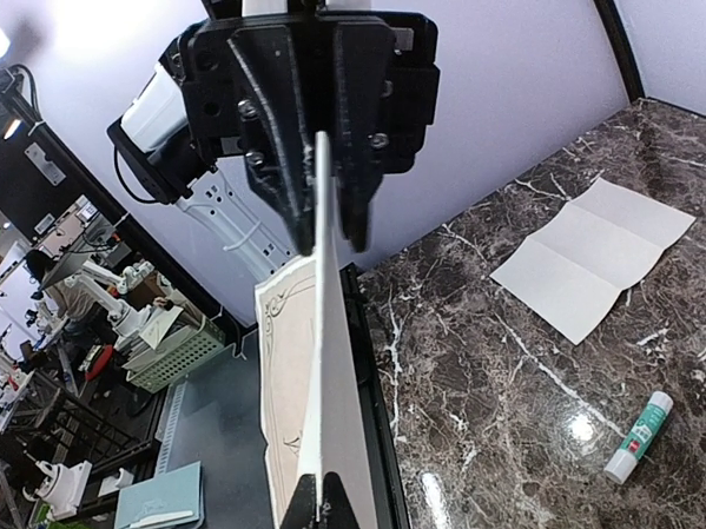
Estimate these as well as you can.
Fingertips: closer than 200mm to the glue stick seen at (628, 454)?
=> Nope
